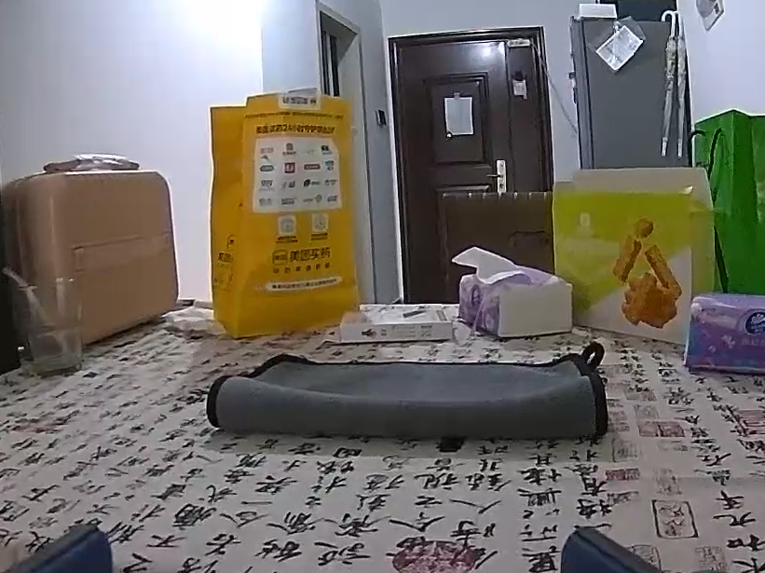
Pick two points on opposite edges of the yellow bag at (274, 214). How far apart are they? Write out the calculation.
Real size ≈ 18.9 cm
Opposite edges: (211, 217), (352, 211)
Size in the image = √((352 − 211)² + (217 − 211)²) = 141 px
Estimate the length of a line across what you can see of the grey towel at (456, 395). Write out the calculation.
Real size ≈ 28.7 cm
Opposite edges: (208, 405), (603, 390)
Size in the image = √((603 − 208)² + (405 − 390)²) = 395 px
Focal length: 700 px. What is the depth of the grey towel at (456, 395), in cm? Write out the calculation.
Depth = focal length × real size ÷ size in the image = 700 × 28.7 ÷ 395 = 50.9 cm
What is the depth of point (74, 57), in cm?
328.1
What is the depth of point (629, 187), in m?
0.729
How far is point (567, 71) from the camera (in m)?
4.504
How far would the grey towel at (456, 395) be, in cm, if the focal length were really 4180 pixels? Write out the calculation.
Depth = focal length × real size ÷ size in the image = 4180 × 28.7 ÷ 395 = 303.7 cm
